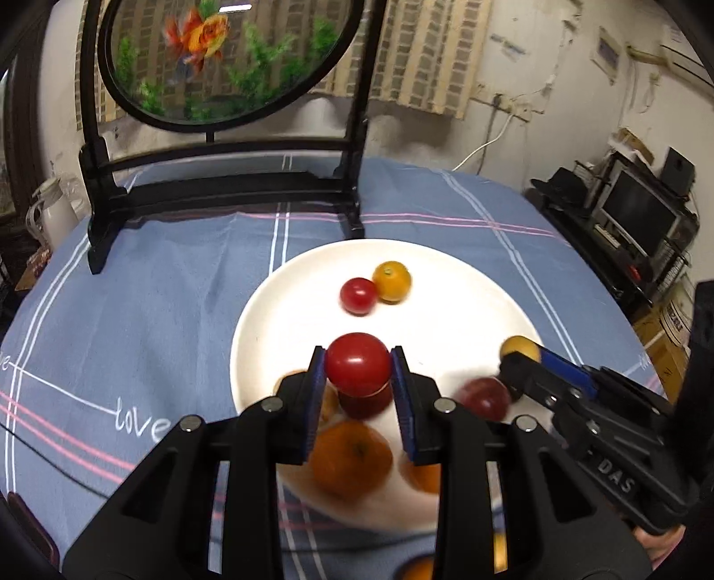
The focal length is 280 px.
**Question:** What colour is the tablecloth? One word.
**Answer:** Blue

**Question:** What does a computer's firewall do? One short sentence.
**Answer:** It filters network traffic to block unwanted connections.

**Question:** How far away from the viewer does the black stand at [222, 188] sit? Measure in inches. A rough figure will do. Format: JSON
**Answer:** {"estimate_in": 11}

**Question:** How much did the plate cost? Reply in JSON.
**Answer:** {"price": null, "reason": "The photo can't show what the plate cost."}

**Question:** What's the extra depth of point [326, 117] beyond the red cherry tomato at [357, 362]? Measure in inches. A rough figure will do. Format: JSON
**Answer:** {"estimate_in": 28}

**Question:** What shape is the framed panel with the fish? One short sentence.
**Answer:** The framed panel is rounded, like an oval.

